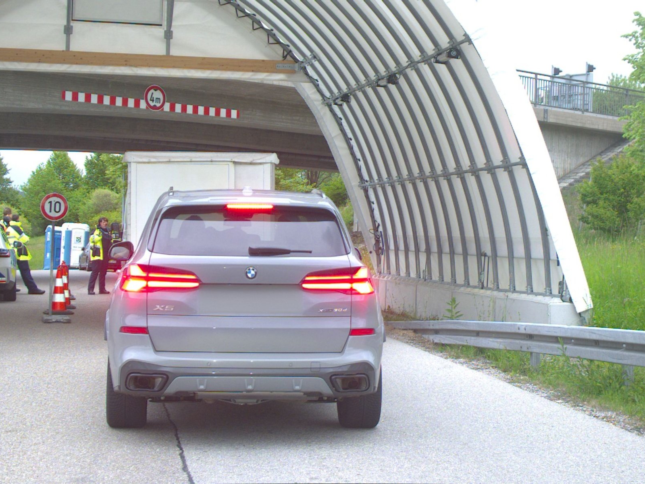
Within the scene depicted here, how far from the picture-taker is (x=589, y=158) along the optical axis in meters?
49.7

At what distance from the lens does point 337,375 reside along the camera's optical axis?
30.3 feet

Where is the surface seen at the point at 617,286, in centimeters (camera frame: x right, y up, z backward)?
(403, -61, -1888)

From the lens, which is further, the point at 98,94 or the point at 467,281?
the point at 98,94

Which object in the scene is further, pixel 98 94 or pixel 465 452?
pixel 98 94

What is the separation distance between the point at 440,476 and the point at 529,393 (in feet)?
14.0

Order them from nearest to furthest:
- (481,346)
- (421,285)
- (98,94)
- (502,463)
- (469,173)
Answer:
(502,463) < (481,346) < (469,173) < (421,285) < (98,94)

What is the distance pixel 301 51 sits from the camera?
26879 mm

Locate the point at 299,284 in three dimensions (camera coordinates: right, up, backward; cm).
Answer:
(-15, -28, -922)

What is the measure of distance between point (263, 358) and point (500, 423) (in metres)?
2.46

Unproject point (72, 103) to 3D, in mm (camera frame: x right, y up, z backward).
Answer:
(-6925, 3792, -38229)

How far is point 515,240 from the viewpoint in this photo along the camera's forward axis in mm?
20193

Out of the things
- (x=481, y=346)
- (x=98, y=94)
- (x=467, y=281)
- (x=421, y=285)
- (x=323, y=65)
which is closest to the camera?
(x=481, y=346)

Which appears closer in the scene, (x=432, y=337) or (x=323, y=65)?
(x=432, y=337)

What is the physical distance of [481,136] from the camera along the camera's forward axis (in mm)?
20273

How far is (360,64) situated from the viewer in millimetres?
24310

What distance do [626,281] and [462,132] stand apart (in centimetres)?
381

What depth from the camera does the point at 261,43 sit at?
26.9 metres

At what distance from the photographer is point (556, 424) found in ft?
35.2

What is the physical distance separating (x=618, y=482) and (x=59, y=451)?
360 cm

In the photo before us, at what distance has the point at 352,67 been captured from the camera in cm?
2499

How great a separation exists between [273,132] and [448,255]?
83.9 ft

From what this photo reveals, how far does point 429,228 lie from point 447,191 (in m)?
1.87
